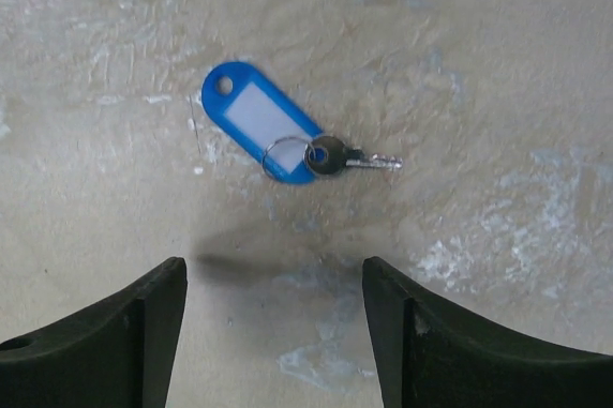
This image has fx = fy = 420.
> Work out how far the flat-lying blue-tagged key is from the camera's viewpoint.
Maybe 138 mm.
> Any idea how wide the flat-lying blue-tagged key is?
Probably around 22 mm.
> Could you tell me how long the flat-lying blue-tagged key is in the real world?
It comes to about 41 mm.
